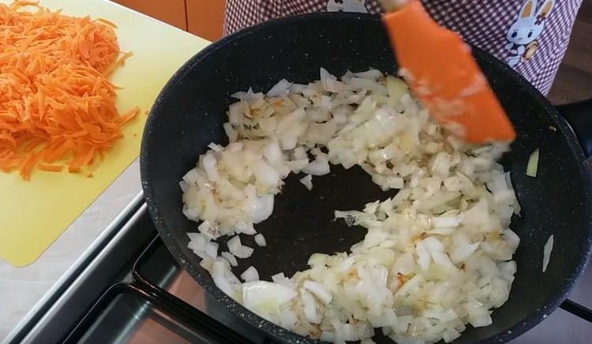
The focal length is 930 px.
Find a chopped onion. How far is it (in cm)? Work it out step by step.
Location: (266, 295)
Edge pixels: (242, 295), (297, 295)
Span in pixels = 297 - 242 = 55 px
Physical span ≈ 3.4 cm
Distance = focal length · physical span / span in pixels = 930 · 3.4 / 55 = 57.5 cm
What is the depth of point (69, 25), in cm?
74.8
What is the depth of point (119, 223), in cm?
62.4
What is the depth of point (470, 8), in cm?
64.9
